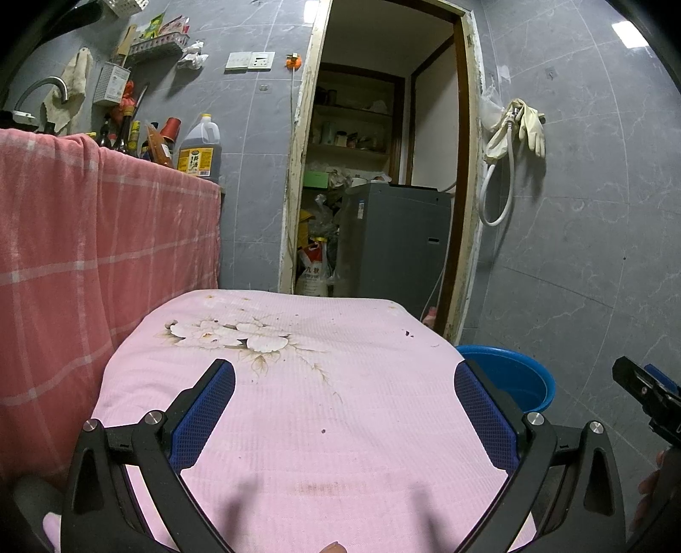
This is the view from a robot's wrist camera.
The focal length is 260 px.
Estimate how far the spot at <267, 252> lies from the spot at <456, 452> in the physical scene.
a) 7.5 inches
b) 31.5 inches
c) 15.4 inches
d) 3.7 inches
Answer: b
Between the spot at <396, 497> and the spot at <447, 305>, how far is it?
a) 42.1 inches
b) 26.9 inches
Answer: a
Along the viewing direction, how far away is the spot at <447, 305>?
a) 43.4 inches
b) 63.2 inches
Answer: a
The spot at <235, 307> vs the spot at <437, 101>: is the first one nearer the camera?
a) No
b) Yes
Answer: b
